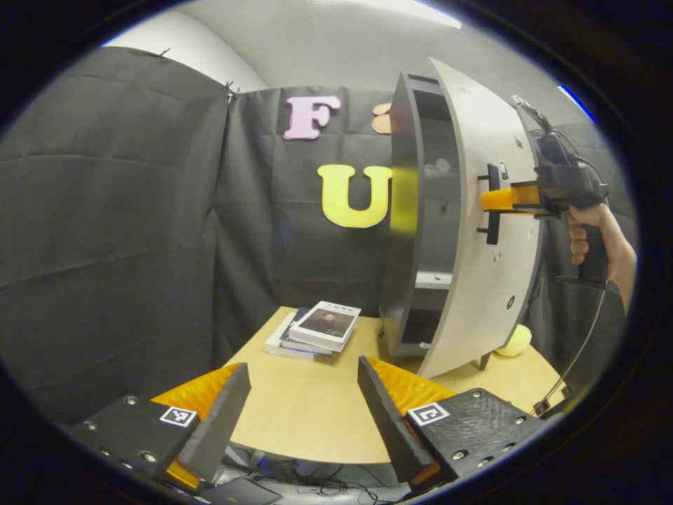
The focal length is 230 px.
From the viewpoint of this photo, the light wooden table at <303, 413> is 419 millimeters away.
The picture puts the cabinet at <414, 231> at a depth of 506 millimeters.
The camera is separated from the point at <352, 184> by 1030 millimeters.
